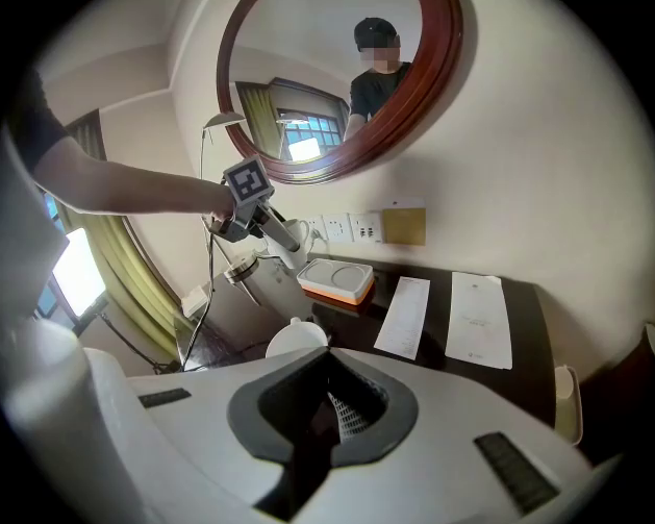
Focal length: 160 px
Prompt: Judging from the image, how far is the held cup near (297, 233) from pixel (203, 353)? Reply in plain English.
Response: Around 39.4 centimeters.

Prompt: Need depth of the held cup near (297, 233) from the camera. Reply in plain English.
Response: Looks like 31.8 centimeters.

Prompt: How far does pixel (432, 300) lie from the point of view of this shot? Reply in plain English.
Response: About 27.6 centimeters from the camera.

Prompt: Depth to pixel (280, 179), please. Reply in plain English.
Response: Roughly 46.1 centimeters.

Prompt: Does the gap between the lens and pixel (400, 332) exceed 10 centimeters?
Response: Yes

